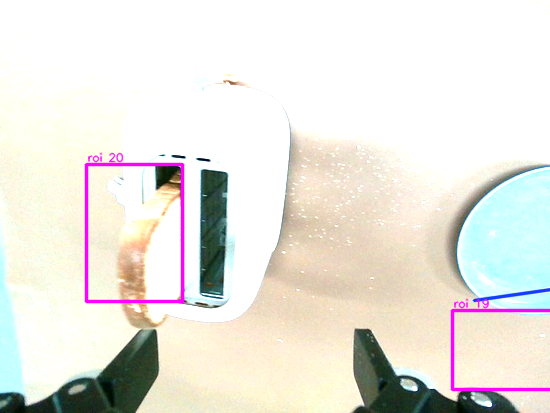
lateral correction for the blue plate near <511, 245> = right
